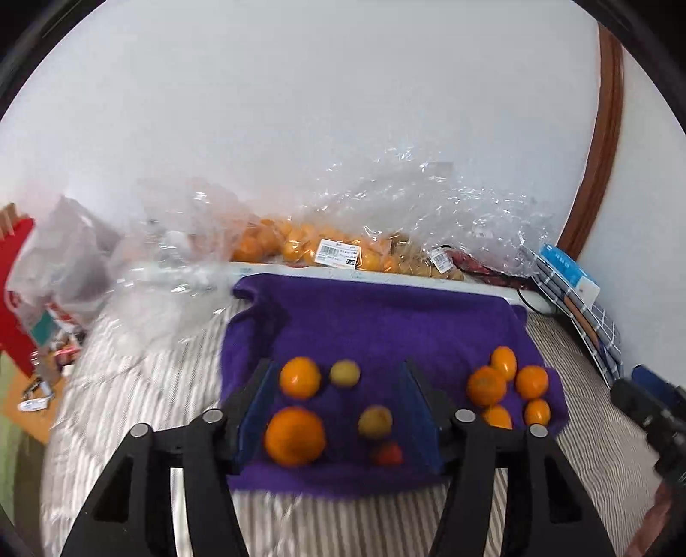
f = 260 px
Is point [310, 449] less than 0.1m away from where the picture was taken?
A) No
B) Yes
A) No
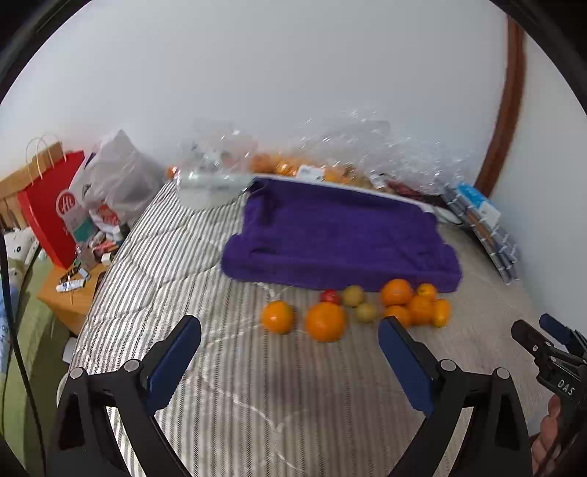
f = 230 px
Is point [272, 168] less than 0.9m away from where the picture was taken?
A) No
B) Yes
B) Yes
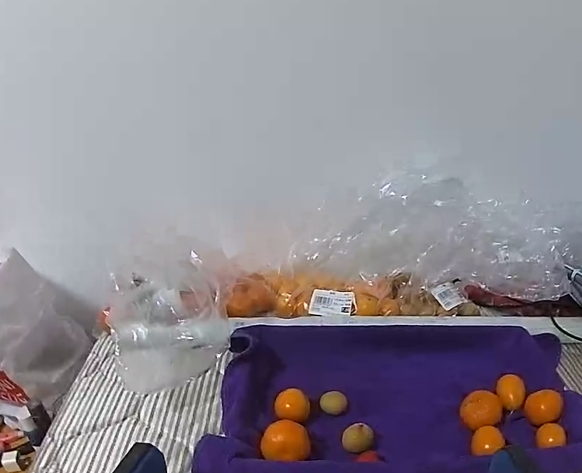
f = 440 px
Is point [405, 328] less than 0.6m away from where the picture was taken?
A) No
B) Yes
B) Yes
